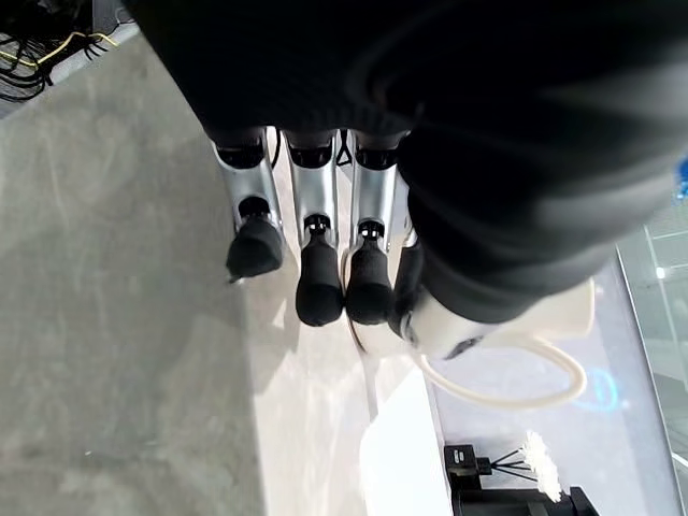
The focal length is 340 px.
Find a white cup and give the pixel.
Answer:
[536, 324]

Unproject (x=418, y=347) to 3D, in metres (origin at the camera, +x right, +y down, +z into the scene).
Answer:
(0.024, 0.024, 0.119)

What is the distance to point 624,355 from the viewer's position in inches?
21.67

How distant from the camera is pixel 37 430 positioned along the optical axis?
128mm

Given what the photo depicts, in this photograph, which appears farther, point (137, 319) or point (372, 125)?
point (137, 319)

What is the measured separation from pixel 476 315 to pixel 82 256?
0.15 m

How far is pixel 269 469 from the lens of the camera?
0.11m

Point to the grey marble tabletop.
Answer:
[119,324]

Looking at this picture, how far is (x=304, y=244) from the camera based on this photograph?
0.14 m

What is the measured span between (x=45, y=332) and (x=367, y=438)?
0.17 metres

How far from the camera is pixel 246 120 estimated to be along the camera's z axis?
0.08 m

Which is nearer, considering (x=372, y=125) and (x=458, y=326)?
(x=372, y=125)

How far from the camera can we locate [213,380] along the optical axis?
0.11 meters

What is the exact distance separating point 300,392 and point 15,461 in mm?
111

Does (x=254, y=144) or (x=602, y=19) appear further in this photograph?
(x=254, y=144)

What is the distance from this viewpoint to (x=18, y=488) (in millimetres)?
125

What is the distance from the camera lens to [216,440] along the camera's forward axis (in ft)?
0.36

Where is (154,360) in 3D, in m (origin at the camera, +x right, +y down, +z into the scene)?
(-0.070, 0.029, 0.121)

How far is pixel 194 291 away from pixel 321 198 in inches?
2.36
